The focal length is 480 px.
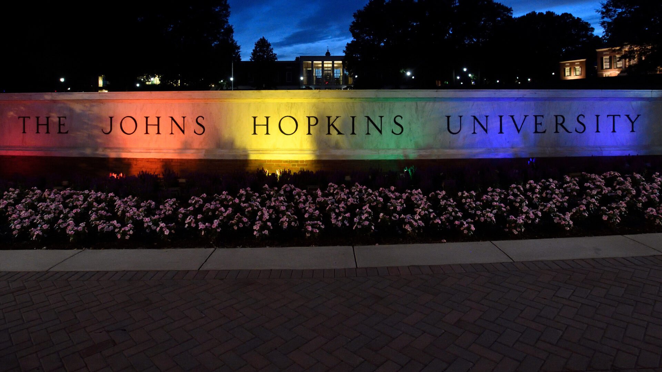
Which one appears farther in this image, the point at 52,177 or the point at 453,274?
the point at 52,177

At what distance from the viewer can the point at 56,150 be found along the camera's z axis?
10.4 m

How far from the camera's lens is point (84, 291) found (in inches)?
193

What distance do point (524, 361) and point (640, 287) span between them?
2.18 meters

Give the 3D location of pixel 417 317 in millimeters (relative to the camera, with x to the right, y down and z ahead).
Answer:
(748, 1146, 4211)

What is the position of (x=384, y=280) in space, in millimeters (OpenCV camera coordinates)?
(570, 1017, 5188)

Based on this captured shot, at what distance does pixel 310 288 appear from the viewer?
196 inches

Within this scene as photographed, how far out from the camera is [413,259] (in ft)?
19.4

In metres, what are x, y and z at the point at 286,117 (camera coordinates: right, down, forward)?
(-0.90, -1.40, 9.85)

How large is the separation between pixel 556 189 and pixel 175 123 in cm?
736

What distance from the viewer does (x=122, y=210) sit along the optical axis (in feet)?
23.8

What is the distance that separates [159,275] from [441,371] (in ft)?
11.1

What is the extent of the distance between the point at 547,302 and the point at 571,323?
0.44 m

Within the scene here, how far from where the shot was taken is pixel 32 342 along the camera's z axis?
12.4 feet

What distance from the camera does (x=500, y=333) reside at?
12.8 feet

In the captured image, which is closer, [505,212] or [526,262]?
[526,262]

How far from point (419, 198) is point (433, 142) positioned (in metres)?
2.70

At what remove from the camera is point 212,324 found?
4.12 m

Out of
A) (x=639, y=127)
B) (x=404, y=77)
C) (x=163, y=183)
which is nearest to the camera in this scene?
(x=163, y=183)

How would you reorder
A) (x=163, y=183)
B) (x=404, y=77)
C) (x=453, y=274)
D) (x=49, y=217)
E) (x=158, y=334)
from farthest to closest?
(x=404, y=77) → (x=163, y=183) → (x=49, y=217) → (x=453, y=274) → (x=158, y=334)

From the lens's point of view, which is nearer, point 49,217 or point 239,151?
point 49,217

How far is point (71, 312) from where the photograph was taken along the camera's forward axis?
14.3 feet

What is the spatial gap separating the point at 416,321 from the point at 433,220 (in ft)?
9.85
